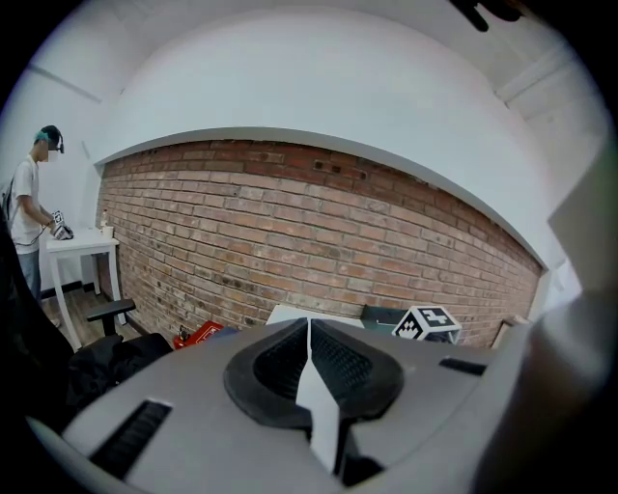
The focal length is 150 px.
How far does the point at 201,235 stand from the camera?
0.618 meters

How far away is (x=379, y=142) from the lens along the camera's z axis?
42.3 cm

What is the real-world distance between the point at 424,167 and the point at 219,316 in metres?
1.147

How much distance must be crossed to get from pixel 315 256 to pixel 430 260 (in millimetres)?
570

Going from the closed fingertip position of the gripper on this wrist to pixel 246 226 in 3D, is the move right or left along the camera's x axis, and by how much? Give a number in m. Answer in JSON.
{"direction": "left", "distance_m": 0.283}

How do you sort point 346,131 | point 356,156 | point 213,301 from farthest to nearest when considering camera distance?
1. point 213,301
2. point 356,156
3. point 346,131

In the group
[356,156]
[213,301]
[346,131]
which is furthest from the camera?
[213,301]

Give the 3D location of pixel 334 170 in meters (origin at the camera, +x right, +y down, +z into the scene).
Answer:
(0.108, -0.329, 0.577)

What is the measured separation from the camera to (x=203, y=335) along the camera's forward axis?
1.729 ft

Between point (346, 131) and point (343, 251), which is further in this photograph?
point (343, 251)

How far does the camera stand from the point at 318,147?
0.570 m

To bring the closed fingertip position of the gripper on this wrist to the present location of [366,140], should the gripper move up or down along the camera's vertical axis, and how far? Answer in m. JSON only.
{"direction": "up", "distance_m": 0.428}

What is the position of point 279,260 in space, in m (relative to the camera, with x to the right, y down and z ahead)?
(-0.128, 0.060, 0.614)

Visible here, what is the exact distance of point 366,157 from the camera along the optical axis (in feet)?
1.682

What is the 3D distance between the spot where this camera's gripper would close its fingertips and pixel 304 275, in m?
0.511

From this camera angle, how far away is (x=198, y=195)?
604 mm

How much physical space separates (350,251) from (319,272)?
0.159 m

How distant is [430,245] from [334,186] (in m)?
0.541

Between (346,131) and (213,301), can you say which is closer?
(346,131)

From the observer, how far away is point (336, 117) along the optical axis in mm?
419

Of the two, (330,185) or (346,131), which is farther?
(330,185)

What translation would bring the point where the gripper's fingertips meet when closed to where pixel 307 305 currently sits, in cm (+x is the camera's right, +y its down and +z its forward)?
(-1.6, 20.9, 51.6)

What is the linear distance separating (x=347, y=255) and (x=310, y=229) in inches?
7.48

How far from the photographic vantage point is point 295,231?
603 mm

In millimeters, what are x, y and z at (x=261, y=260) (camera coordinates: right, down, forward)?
(-210, 62, 616)

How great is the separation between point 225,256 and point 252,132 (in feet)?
1.793

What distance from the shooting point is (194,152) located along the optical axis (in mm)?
585
